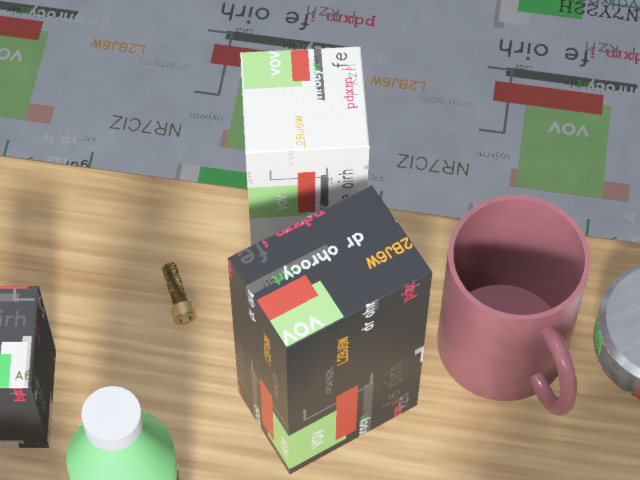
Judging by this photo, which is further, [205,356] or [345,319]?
[205,356]

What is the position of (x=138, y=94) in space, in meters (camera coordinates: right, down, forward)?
(-0.203, -0.163, 2.174)

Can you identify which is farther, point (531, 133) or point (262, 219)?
point (531, 133)

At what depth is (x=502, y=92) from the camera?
217.6cm

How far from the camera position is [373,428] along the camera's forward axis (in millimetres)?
1181

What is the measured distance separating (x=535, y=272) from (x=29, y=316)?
313 millimetres

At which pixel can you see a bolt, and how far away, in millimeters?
(178, 296), 1213 millimeters

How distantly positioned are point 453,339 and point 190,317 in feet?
0.56

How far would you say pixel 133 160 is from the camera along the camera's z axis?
2.13 metres

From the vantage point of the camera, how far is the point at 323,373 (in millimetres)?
1069

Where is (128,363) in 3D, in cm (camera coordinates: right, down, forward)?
(-11.9, 7.7, 120.4)

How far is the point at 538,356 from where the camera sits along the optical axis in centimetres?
114.3

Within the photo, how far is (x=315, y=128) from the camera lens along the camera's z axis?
1.05 metres

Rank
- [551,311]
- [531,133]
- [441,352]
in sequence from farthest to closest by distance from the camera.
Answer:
[531,133] > [441,352] > [551,311]

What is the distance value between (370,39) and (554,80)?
214mm

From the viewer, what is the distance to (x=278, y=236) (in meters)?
1.05

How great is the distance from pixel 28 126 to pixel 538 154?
566 millimetres

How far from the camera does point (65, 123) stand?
84.83 inches
